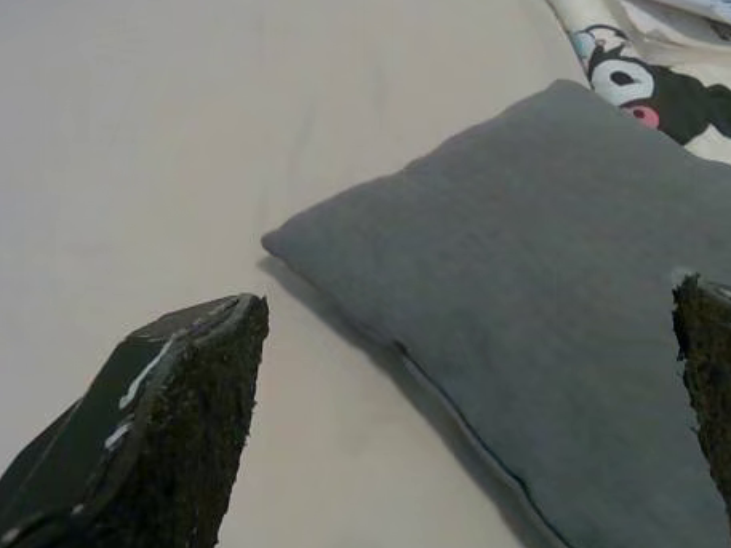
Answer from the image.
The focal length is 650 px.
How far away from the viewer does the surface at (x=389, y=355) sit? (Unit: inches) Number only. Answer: 15.5
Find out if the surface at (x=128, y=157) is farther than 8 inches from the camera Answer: Yes.
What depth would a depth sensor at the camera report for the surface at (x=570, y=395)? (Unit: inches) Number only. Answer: 11.6
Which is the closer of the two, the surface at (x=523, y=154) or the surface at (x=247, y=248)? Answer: surface at (x=523, y=154)
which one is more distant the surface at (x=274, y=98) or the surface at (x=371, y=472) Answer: surface at (x=274, y=98)
